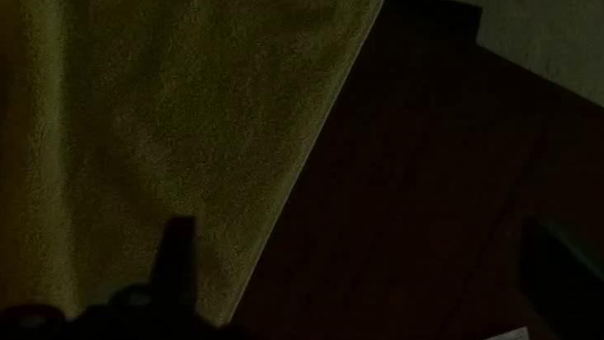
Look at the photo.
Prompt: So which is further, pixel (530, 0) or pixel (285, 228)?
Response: pixel (530, 0)

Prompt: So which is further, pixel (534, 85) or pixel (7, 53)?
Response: pixel (534, 85)

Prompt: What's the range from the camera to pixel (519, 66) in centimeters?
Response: around 48.5 centimetres

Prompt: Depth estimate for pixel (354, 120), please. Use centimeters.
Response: around 47.1 centimetres

